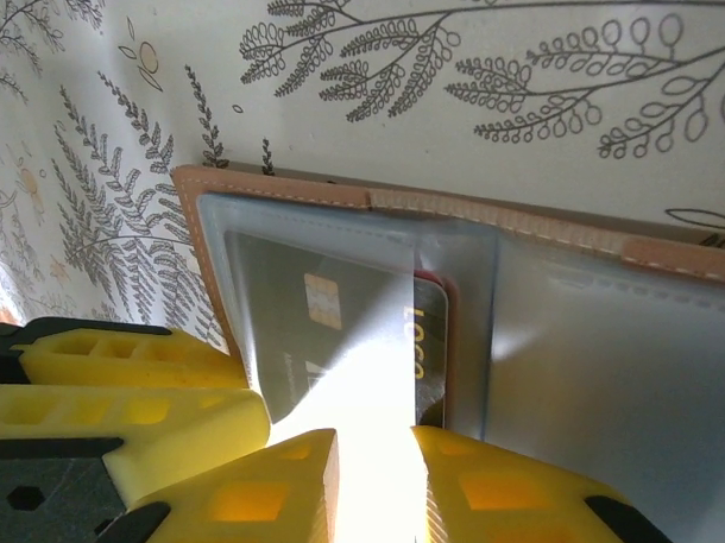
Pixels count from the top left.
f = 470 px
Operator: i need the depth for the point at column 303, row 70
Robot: 3.5 inches
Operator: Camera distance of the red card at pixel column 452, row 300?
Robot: 3.4 inches
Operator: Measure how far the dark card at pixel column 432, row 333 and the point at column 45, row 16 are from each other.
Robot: 5.9 inches
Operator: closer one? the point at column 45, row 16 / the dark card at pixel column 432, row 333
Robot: The dark card at pixel column 432, row 333
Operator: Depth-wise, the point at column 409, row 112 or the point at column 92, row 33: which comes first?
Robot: The point at column 409, row 112
